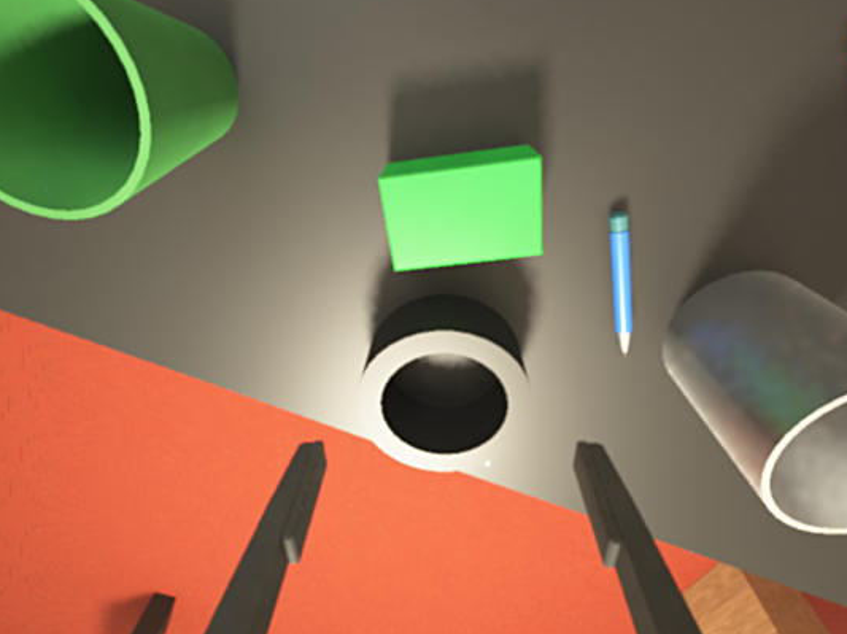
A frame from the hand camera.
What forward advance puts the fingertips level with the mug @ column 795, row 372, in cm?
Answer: roughly 9.6 centimeters
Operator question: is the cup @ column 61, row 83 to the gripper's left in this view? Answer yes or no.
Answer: yes
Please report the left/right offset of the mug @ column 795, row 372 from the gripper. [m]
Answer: right by 0.156 meters
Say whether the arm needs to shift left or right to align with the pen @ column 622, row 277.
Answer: right
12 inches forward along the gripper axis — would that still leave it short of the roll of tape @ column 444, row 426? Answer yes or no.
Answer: no
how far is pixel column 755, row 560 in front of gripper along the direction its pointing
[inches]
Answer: roughly 7.1 inches
